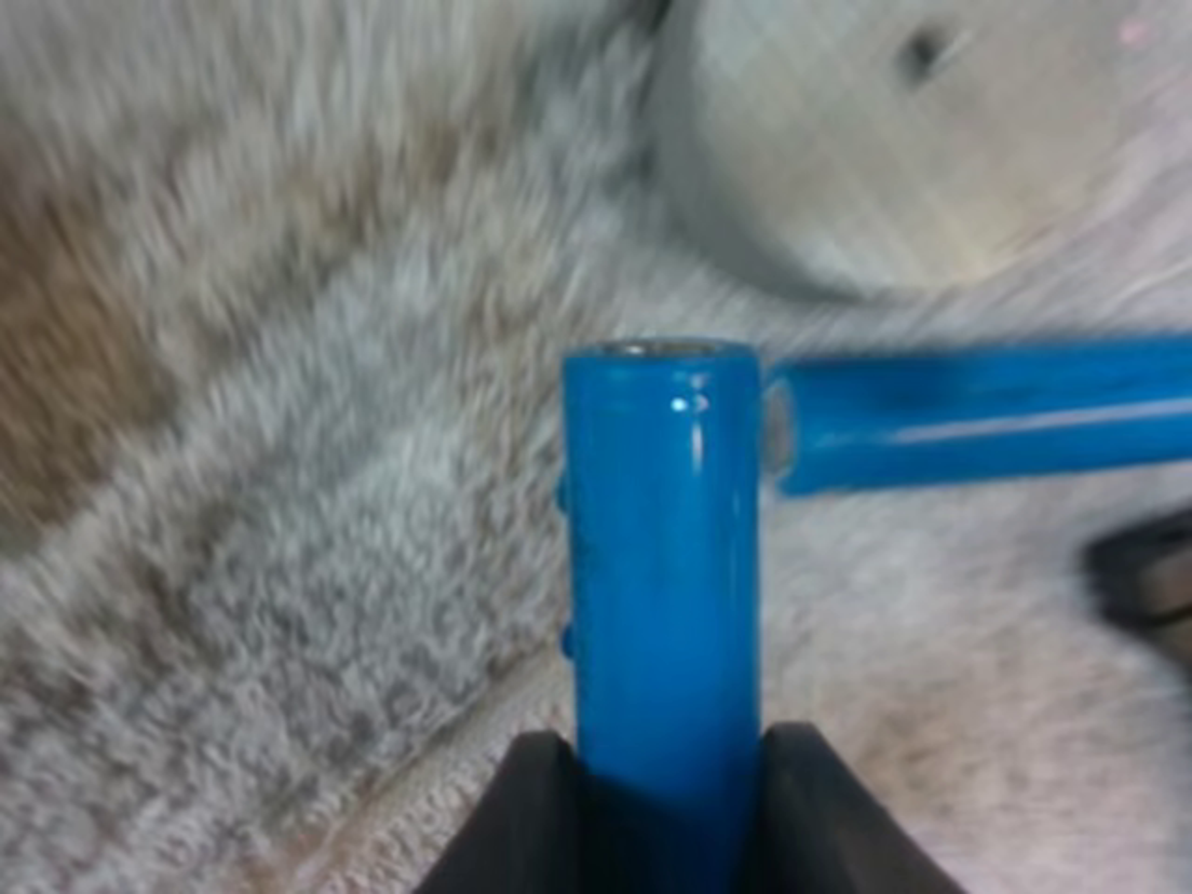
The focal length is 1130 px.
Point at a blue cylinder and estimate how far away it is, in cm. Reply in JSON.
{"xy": [663, 414], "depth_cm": 8.3}
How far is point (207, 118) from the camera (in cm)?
13.4
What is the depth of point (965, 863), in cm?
16.9
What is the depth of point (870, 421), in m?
0.140
